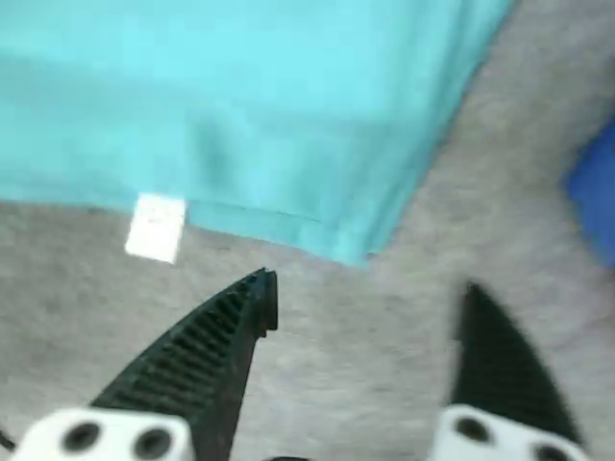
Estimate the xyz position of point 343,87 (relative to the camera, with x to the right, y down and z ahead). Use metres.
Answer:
(0.012, -0.041, 0.130)

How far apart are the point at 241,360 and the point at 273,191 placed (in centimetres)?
6.4

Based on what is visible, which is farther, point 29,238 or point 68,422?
point 29,238

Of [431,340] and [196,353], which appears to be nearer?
[196,353]

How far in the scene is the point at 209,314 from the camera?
0.358 ft

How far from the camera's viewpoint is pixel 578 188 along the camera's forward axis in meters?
0.135

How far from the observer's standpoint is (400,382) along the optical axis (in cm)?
19.8

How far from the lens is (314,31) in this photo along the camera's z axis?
0.403 ft

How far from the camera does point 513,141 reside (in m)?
0.136

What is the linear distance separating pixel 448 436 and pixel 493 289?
10.6 centimetres

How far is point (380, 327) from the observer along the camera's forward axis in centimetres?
18.0

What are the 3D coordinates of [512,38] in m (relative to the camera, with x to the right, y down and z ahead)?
(0.058, -0.052, 0.121)

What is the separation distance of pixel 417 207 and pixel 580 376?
116mm

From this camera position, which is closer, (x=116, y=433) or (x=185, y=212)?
(x=116, y=433)

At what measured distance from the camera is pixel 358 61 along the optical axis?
0.415 feet

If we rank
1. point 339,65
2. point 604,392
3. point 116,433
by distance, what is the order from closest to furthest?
point 116,433 → point 339,65 → point 604,392

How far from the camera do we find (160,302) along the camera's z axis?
0.180 metres

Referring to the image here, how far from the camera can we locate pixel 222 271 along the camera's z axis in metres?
0.169

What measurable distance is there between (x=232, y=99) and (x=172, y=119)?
0.021 m

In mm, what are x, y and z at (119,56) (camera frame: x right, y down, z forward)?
(-54, -50, 130)

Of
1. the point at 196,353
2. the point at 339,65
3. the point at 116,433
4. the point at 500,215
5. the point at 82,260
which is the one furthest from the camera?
the point at 82,260

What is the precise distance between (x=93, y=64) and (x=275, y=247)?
83 mm

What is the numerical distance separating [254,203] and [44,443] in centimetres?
9.6
